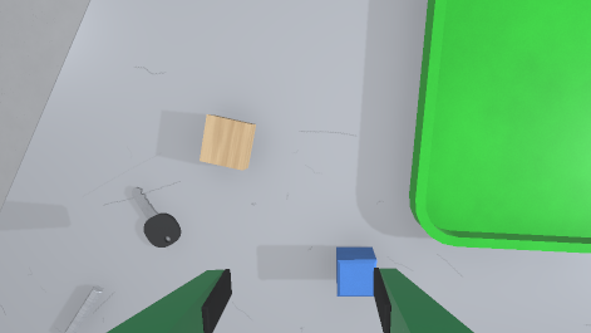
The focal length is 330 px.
How far back from the lens is the tray located at (577, 104)?

About 180 millimetres

How far back from the lens is the block located at (355, 272)?

About 186 millimetres

How far back from the lens is the key located at (157, 223)?

About 217 millimetres

How far back from the lens is the spot at (101, 45)?

About 209 millimetres

How far back from the lens is the spot at (257, 70)?

About 201 millimetres

